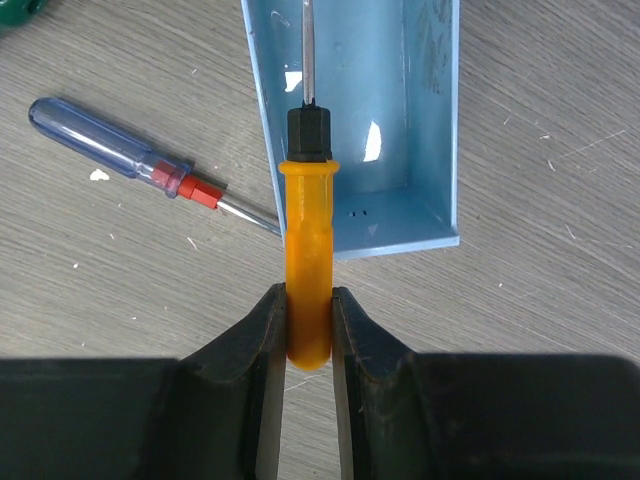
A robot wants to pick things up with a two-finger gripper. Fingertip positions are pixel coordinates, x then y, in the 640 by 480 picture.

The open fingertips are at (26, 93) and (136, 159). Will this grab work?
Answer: No

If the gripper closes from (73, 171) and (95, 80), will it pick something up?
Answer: Yes

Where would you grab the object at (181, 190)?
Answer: [[124, 187], [150, 120]]

